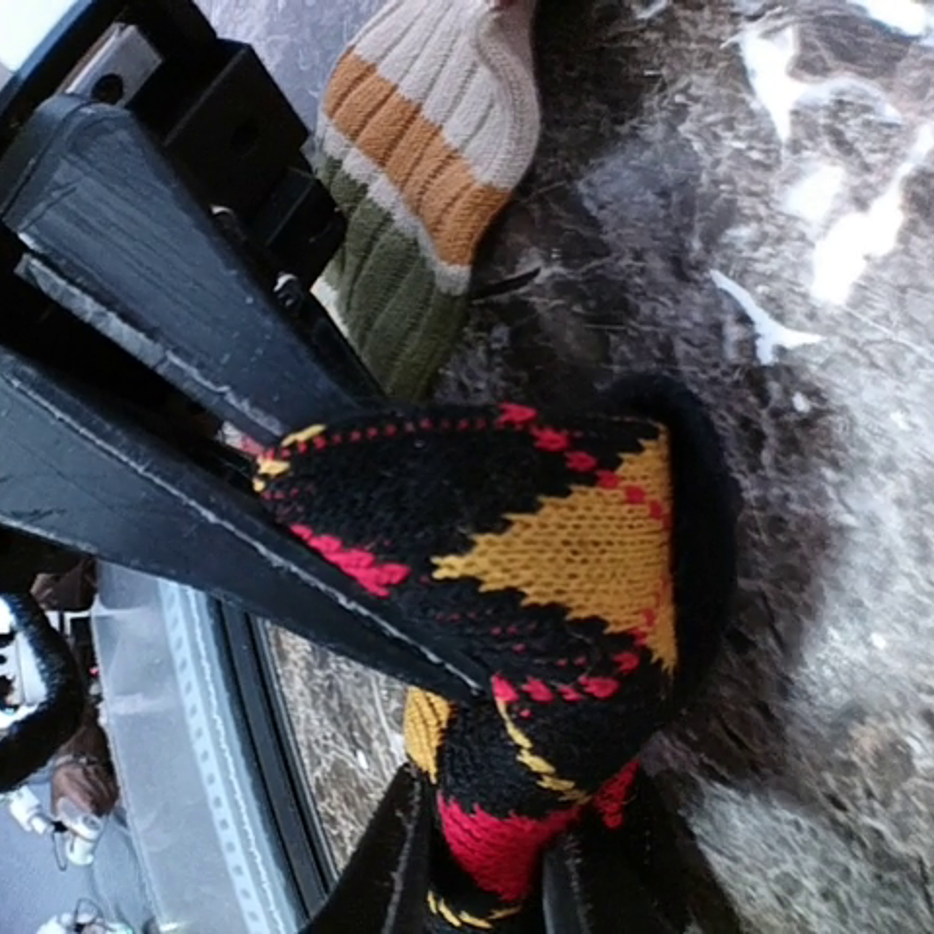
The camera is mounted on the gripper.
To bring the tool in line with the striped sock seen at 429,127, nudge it left.
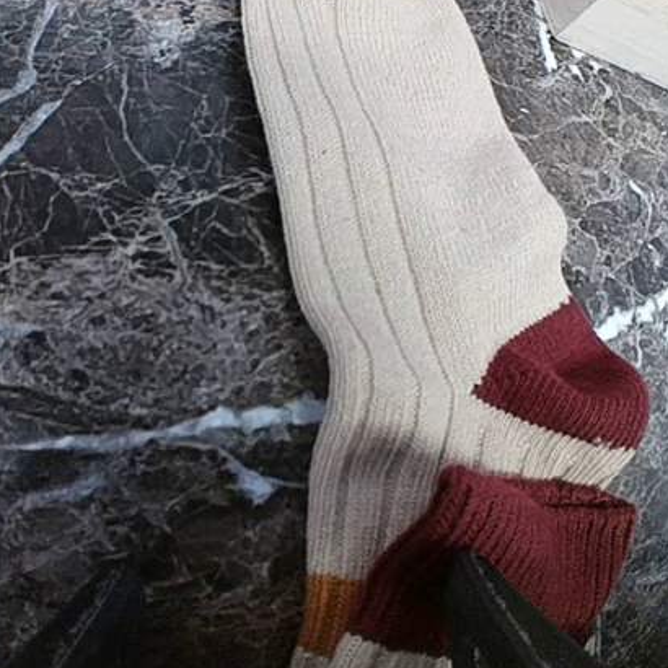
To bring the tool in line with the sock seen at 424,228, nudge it right.
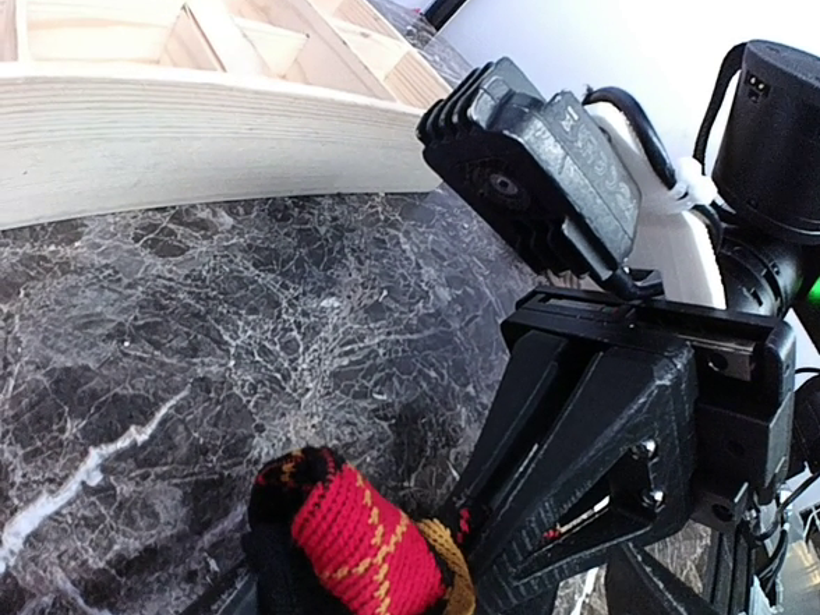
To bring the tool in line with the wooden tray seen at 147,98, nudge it left.
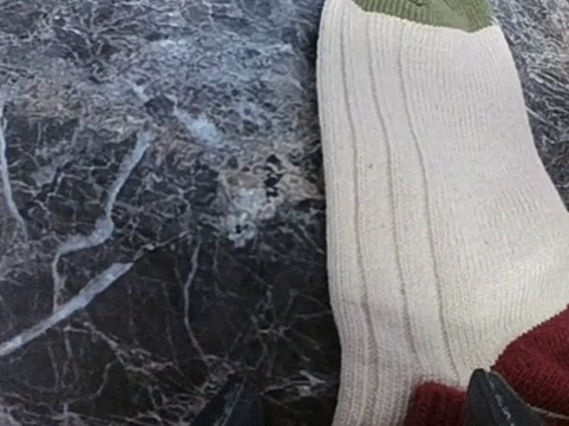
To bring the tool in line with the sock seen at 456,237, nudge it right.
